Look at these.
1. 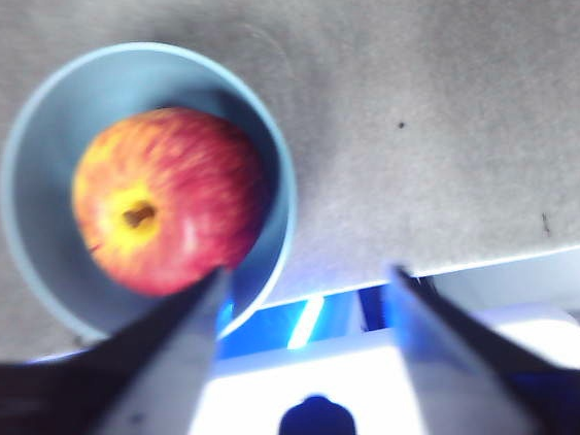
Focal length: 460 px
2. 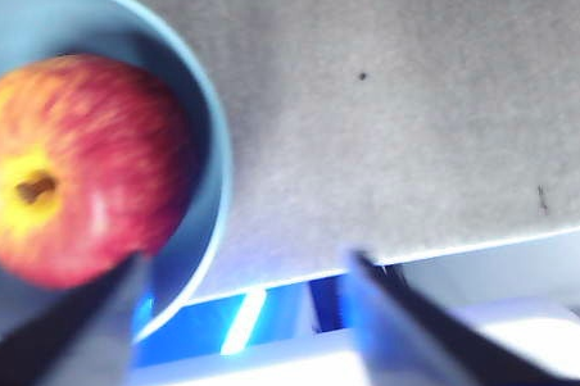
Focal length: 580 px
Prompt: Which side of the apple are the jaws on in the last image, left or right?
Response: Right

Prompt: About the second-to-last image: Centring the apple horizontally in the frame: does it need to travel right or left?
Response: Right

